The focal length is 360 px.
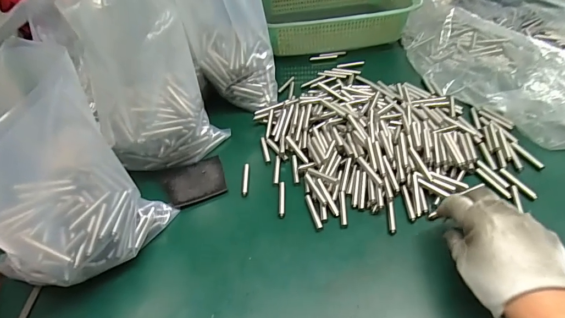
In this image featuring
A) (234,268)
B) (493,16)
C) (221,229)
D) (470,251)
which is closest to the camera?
(470,251)

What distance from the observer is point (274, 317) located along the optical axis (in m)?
0.33

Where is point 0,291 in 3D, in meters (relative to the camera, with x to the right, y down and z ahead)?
(-0.284, 0.133, 0.366)

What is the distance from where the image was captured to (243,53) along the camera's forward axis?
1.661ft

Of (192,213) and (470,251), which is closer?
(470,251)

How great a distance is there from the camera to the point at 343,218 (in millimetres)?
401

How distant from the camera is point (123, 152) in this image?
439 mm

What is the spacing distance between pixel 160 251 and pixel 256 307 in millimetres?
131

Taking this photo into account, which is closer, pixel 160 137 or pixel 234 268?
pixel 234 268

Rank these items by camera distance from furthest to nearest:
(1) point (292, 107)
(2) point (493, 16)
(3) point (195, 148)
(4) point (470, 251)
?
(2) point (493, 16) → (1) point (292, 107) → (3) point (195, 148) → (4) point (470, 251)

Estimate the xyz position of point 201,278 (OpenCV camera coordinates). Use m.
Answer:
(-0.082, 0.121, 0.371)

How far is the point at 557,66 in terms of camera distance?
1.518 ft

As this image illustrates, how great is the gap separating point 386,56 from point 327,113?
0.947 ft

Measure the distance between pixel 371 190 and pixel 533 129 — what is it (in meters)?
0.26

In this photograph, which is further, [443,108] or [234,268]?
[443,108]

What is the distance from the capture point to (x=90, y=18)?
0.41m

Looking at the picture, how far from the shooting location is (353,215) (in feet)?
1.34

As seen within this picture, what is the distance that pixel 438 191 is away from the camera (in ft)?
1.36

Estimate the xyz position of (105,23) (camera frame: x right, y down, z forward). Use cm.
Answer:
(-20.2, -15.4, 41.6)

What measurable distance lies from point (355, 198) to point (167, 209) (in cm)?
21.7

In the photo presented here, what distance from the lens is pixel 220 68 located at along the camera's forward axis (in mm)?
507

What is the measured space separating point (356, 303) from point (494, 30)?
1.577ft

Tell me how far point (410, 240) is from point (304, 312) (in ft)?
0.44
